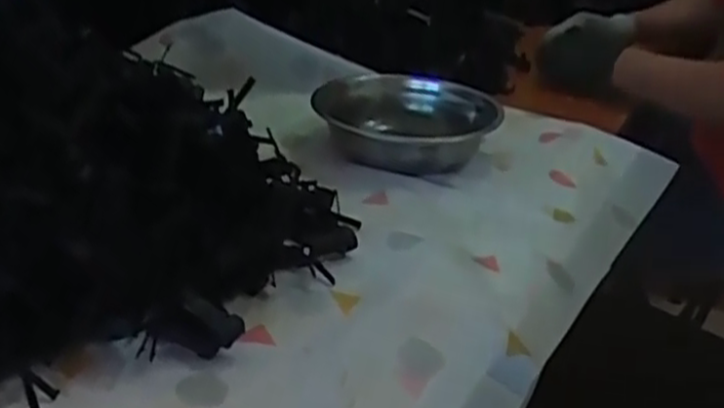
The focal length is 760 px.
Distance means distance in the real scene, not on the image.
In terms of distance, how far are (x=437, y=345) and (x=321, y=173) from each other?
305 millimetres

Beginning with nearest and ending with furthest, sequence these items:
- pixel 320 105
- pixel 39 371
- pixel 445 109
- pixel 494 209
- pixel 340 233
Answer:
pixel 39 371 < pixel 340 233 < pixel 494 209 < pixel 320 105 < pixel 445 109

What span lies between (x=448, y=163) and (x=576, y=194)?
13.9 centimetres

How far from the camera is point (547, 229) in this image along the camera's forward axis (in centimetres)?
71.0

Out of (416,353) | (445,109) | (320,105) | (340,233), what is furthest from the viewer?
(445,109)

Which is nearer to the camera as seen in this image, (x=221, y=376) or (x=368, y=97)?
(x=221, y=376)

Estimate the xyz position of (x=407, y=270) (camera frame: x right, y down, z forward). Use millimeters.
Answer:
(36, 53, 597)

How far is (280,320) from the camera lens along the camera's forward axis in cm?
56.1

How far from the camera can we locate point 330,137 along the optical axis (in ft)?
2.648

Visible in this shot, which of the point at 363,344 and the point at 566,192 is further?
the point at 566,192

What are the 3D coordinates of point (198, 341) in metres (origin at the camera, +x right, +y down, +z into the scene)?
(-0.110, 0.093, 0.512)

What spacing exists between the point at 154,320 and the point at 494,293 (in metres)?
0.264

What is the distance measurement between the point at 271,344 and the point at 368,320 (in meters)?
0.070

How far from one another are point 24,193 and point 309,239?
0.755ft

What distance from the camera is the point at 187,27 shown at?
99.2 cm

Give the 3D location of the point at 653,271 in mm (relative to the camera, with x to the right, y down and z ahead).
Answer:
(419, 98, 1091)

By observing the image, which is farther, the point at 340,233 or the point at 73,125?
the point at 340,233

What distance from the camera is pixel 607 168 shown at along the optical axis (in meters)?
0.841

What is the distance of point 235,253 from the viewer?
0.591 meters

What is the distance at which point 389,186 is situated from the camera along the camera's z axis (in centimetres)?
76.0

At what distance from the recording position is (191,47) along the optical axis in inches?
39.38

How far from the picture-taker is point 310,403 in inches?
18.46

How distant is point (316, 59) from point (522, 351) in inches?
21.82
